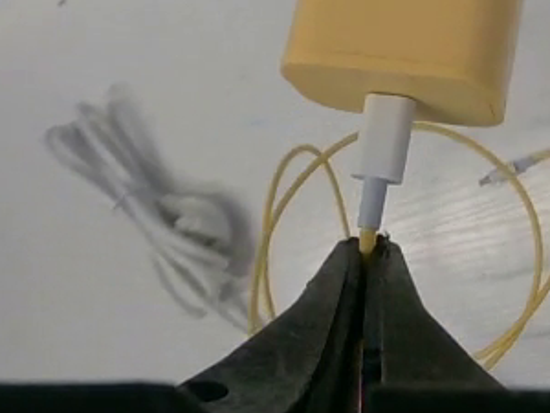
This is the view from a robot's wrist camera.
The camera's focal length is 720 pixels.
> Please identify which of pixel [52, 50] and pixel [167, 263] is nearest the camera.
pixel [167, 263]
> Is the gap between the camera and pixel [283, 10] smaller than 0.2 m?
no
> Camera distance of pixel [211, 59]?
0.47 m
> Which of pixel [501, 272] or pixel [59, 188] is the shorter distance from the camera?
pixel [501, 272]
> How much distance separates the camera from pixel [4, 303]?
0.60 m
